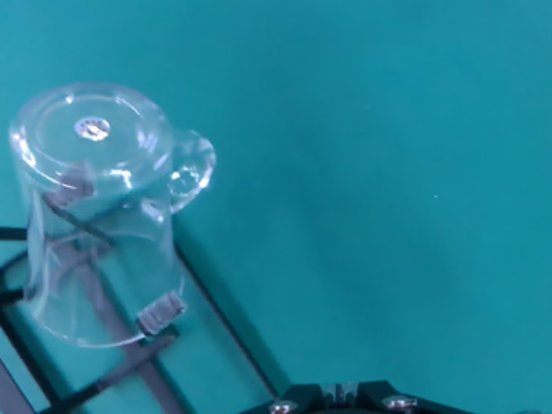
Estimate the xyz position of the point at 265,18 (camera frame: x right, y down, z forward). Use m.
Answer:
(-0.007, -0.133, 0.469)

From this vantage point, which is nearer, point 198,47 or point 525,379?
point 525,379

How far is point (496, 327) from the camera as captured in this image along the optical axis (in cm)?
43.9

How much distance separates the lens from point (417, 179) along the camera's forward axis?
1.482ft

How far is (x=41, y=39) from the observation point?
18.82 inches

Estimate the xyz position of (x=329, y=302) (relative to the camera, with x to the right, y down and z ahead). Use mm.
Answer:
(36, 66, 450)

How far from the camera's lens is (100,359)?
0.459 metres

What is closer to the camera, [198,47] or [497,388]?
[497,388]

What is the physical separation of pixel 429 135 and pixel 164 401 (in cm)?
25.6

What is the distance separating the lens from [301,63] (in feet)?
1.523

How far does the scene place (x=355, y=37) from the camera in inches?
18.22

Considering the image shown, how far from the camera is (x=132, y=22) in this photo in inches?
18.69

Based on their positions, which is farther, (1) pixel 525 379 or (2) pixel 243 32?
(2) pixel 243 32

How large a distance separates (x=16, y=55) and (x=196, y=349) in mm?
237

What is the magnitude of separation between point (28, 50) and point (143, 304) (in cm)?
19.3

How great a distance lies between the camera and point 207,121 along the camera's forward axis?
1.528 ft

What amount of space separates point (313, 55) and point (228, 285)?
17.1 cm

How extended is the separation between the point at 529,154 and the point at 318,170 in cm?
14.9

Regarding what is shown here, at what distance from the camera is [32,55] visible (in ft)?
1.567

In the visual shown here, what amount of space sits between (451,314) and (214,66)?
9.41 inches

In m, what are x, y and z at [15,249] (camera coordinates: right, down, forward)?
(-0.176, 0.029, 0.470)
